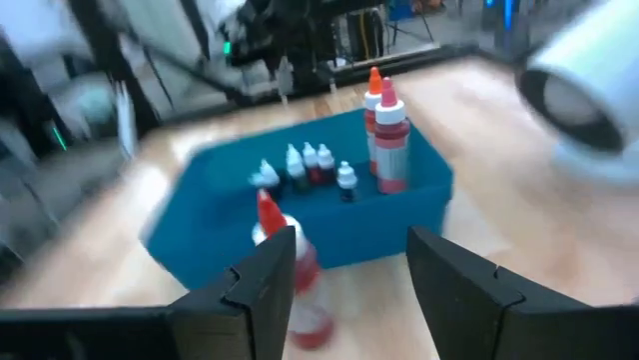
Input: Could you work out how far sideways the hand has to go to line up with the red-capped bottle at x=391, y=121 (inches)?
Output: To be in line with the red-capped bottle at x=391, y=121, the fingertips should slide 2.2in to the right.
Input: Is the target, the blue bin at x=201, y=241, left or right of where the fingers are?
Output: Relative to the gripper, the blue bin at x=201, y=241 is on the left.
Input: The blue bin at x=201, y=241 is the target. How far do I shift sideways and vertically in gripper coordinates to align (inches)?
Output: In gripper coordinates, pointing the fingers straight at the blue bin at x=201, y=241 calls for a shift of 4.0in to the left and 2.9in down.
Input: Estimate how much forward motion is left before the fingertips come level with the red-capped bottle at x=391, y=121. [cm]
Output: To be level with the red-capped bottle at x=391, y=121, the gripper must still advance 20.5cm.
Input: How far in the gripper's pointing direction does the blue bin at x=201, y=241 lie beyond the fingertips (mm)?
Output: Along where the gripper points, the separation between its tips and the blue bin at x=201, y=241 is 120mm.
